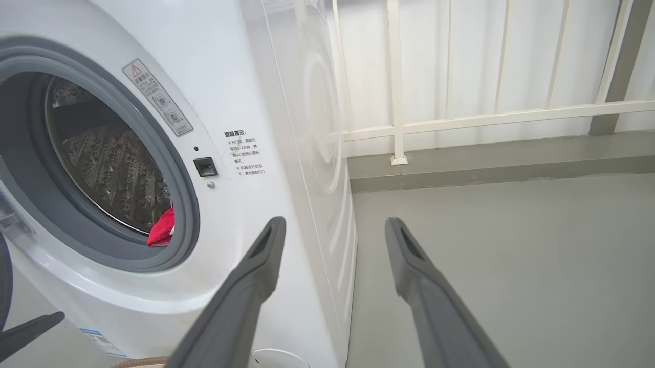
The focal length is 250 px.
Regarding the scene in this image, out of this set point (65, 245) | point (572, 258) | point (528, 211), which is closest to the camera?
point (65, 245)

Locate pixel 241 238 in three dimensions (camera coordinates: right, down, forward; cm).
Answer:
(-9.7, 6.8, 29.0)

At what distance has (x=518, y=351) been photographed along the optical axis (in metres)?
0.43

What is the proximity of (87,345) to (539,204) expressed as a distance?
1.36m

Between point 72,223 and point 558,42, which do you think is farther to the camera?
point 558,42

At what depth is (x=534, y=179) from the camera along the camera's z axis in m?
0.90

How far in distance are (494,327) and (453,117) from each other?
788 millimetres

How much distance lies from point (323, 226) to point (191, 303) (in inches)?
9.59

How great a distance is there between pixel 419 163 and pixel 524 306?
61.5 cm

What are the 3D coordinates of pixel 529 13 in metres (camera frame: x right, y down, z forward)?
(0.722, -0.593, 0.838)

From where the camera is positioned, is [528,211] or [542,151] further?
[542,151]

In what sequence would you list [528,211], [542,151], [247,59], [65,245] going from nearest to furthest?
[247,59] → [65,245] → [528,211] → [542,151]

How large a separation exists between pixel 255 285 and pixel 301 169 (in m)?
0.22

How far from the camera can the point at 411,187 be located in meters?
0.98

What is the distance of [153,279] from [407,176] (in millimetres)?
844

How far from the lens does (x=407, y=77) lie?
0.98m

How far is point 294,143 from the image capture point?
267mm

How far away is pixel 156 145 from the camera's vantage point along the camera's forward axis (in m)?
0.27

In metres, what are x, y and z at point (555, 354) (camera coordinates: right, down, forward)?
(0.408, 0.308, 0.410)

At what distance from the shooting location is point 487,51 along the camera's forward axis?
35.60 inches

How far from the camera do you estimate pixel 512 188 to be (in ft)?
2.85

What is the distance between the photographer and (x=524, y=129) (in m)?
1.05

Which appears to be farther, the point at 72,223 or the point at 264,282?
the point at 72,223
